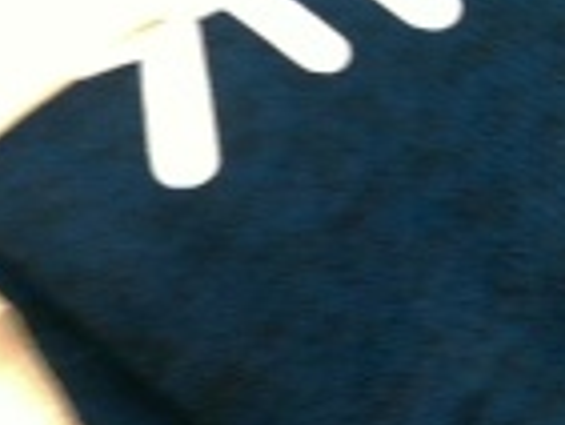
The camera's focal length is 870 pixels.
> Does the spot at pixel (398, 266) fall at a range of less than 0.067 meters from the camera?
no
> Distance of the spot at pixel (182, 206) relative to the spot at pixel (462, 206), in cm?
5 centimeters
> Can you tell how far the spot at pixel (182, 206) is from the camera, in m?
0.17 meters
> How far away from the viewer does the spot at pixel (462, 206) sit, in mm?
168 millimeters
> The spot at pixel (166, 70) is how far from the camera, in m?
0.19 meters
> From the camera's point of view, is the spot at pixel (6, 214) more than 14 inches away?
no
